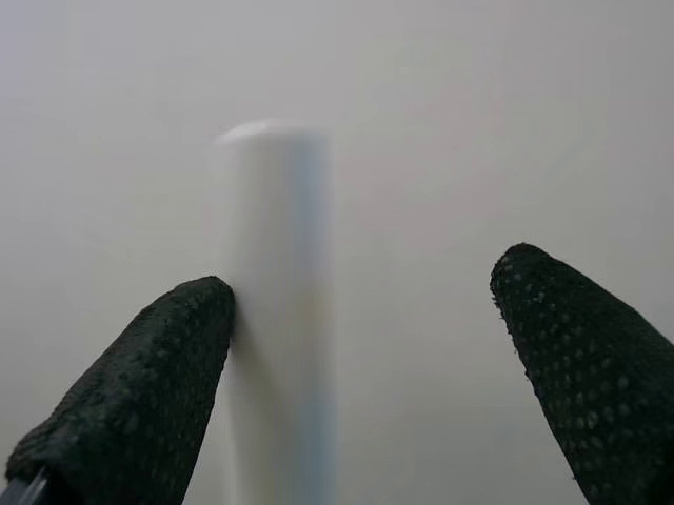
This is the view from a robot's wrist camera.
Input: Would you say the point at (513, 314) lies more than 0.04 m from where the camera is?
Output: Yes.
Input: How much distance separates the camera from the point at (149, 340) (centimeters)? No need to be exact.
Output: About 7 cm.
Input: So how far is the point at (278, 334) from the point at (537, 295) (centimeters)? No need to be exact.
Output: About 5 cm.
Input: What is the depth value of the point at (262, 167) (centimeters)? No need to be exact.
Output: About 9 cm.
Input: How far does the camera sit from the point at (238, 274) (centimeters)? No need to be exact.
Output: About 9 cm.
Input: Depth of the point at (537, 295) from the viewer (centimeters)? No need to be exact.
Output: About 8 cm.
